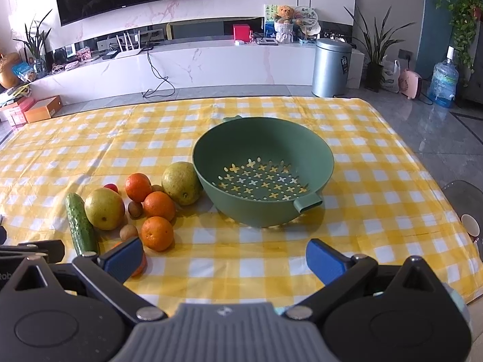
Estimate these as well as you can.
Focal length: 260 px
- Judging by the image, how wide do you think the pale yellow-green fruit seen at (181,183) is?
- Approx. 52 millimetres.
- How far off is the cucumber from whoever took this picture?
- Approx. 308 millimetres.
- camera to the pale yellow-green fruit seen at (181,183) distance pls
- Approx. 348 millimetres.
